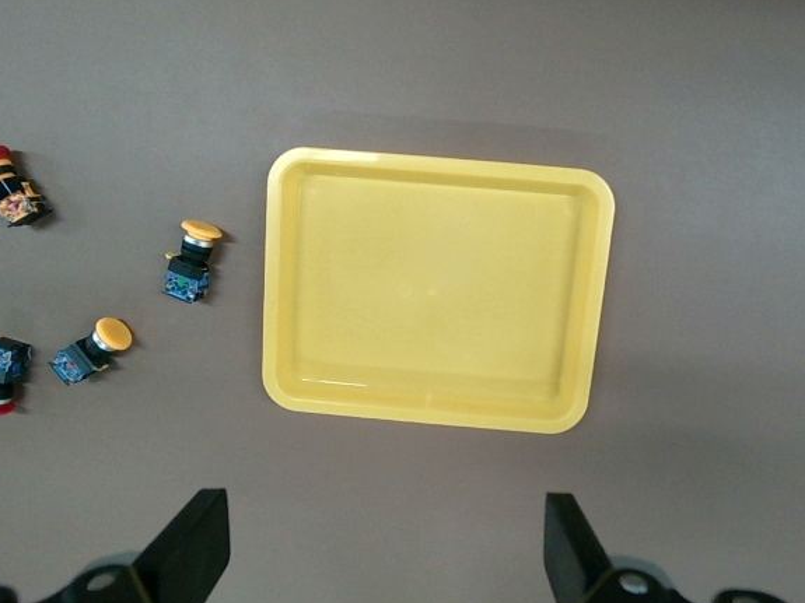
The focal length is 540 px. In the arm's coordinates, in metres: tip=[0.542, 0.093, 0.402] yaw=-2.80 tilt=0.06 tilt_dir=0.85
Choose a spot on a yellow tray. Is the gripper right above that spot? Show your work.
Yellow tray: at (440, 287)
Spot straight below the gripper: (434, 309)
Error right in the image ≈ 0.006 m
Error up in the image ≈ 0.022 m
Image right, in the arm's axes = (cos(yaw), sin(yaw)) = (cos(-2.80), sin(-2.80)) = (-0.942, -0.335)
Image up, in the arm's axes = (-sin(yaw), cos(yaw)) = (0.335, -0.942)
Move = error right × image right + error up × image up = 0.006 × (-0.942, -0.335) + 0.022 × (0.335, -0.942) = (0.002, -0.023) m
Goal = tip + move = (0.542, 0.093) + (0.002, -0.023) = (0.544, 0.070) m
Distance to move = √(0.002² + (-0.023)²) = 0.023 m
Lined up (within 0.02 m)? 0.023 ≥ 0.02, so no
